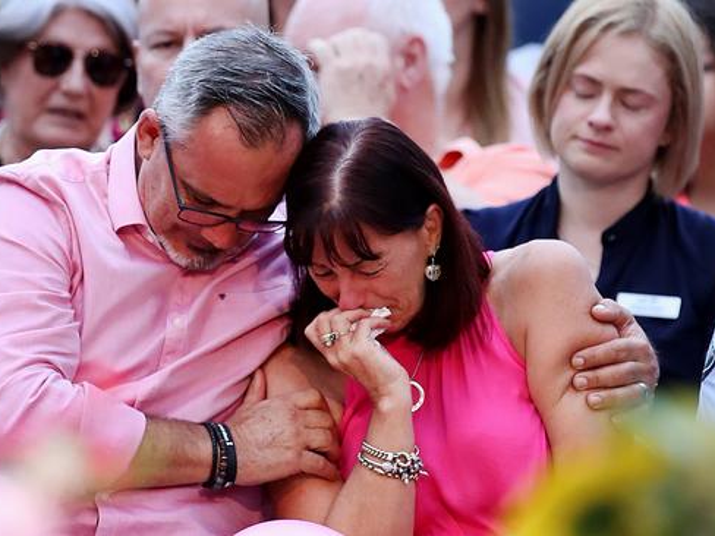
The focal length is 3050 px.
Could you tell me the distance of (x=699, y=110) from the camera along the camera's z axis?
7.66 m

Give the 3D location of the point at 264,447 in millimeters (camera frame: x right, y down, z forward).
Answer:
(-171, 331, 5619)

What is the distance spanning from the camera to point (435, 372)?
5850 millimetres

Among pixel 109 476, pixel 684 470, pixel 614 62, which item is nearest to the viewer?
pixel 684 470

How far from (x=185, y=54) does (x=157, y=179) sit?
24 centimetres

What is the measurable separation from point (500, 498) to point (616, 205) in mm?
2207

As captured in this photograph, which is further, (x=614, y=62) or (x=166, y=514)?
(x=614, y=62)

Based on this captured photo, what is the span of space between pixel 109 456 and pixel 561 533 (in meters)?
3.57

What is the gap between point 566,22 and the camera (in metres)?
7.70

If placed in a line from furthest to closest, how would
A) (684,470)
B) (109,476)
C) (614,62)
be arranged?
(614,62), (109,476), (684,470)

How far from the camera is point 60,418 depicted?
533 cm

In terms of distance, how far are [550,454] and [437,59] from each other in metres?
3.12

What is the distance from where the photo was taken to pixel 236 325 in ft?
19.2

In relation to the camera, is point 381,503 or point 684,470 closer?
point 684,470

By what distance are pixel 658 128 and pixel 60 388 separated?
2.65m

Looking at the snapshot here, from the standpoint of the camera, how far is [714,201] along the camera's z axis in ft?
29.9

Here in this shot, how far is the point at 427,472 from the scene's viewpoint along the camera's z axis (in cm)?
566

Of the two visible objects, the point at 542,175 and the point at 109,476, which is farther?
the point at 542,175

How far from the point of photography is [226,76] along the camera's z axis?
5.49m

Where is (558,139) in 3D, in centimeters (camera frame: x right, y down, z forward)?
(51, -32, 773)

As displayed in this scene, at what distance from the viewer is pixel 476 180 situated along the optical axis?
8490mm

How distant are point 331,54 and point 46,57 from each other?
3.84ft

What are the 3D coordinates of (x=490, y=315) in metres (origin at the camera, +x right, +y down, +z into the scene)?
(0.25, 0.09, 5.81)
